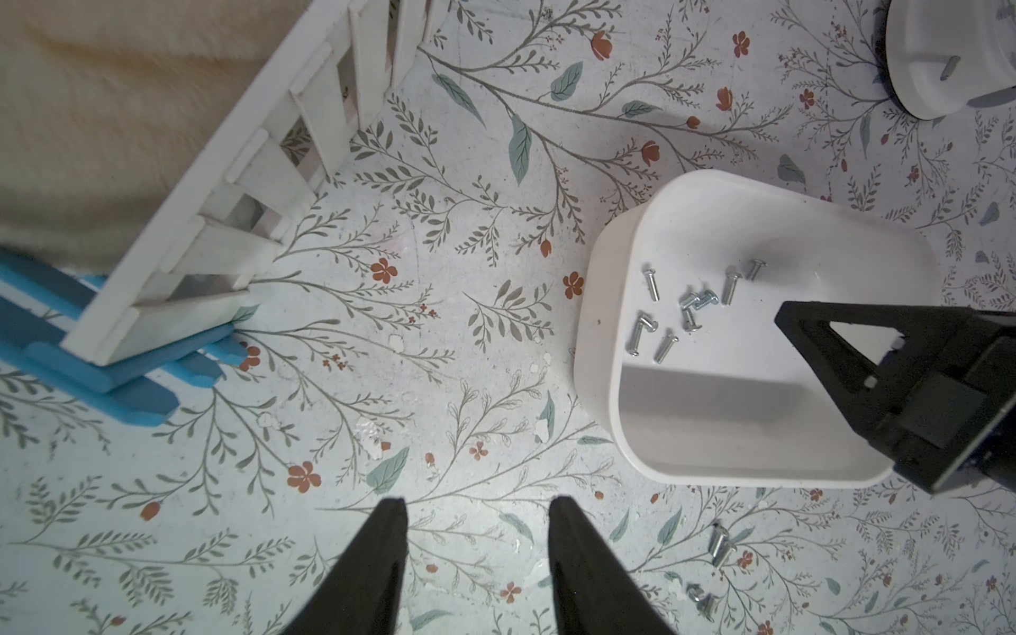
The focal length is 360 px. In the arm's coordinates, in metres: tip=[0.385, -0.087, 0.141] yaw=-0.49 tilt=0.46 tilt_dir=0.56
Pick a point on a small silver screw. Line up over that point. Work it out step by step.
Small silver screw: pixel (732, 274)
Spot straight below the gripper: (433, 383)
Gap right in the picture ≈ 0.228 m
Gap up in the picture ≈ 0.066 m
Picture right, in the arm's axes = (cos(yaw), sin(yaw)) = (cos(-0.49), sin(-0.49)) = (0.882, -0.471)
Picture up, in the arm's axes = (-sin(yaw), cos(yaw)) = (0.471, 0.882)
Move = gap right · picture right + gap up · picture up = 0.228 · (0.882, -0.471) + 0.066 · (0.471, 0.882) = (0.232, -0.049) m
New position = tip + move = (0.385, -0.087) + (0.232, -0.049) = (0.617, -0.136) m
Length of the move = √(0.232² + (-0.049)²) = 0.237 m
Lined up already (within 0.02 m)? 0.237 ≥ 0.02, so no
